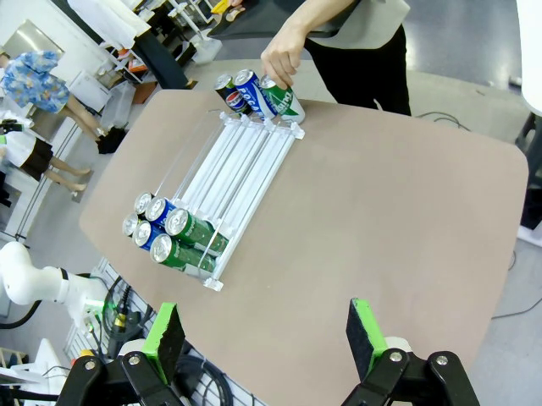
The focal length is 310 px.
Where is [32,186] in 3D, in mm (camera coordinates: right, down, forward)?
(-3279, -332, 3315)

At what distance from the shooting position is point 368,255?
490mm

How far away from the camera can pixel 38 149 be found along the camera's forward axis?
231.3 cm

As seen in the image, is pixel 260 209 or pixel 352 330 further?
pixel 260 209

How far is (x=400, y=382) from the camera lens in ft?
0.272

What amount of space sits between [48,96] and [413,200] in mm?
2961

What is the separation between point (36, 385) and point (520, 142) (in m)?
2.403

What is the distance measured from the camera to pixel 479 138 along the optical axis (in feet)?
1.544

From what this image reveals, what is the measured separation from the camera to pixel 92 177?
2.919 m

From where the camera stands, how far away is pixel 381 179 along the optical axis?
1.743 ft

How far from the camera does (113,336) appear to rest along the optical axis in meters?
0.826

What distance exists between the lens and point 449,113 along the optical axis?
4.783 ft

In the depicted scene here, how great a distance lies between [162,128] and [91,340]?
0.788 meters

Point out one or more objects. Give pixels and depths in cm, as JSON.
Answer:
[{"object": "green can", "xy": [279, 101], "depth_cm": 60.0}]

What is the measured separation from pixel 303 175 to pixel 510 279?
116.2 cm

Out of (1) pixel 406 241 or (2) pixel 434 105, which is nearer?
(1) pixel 406 241

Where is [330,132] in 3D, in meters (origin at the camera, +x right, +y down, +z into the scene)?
(0.122, -0.164, 0.622)

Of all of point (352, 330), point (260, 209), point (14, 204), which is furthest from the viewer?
point (14, 204)
